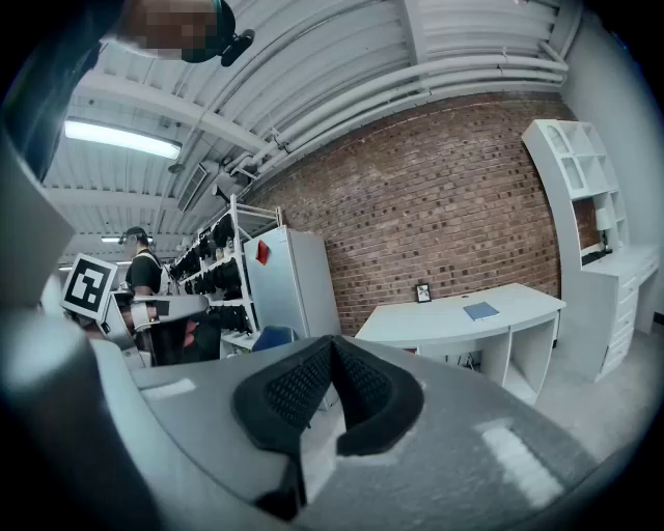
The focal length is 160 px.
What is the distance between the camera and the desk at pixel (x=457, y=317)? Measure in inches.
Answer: around 27.9 inches
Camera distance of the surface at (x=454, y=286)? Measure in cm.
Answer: around 104.3 centimeters
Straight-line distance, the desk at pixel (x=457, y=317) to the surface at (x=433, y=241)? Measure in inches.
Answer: around 24.6 inches
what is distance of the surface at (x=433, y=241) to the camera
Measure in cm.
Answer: around 110.7 centimeters
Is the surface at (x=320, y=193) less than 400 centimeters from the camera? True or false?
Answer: true
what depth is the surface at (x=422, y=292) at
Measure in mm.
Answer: around 1130 millimeters
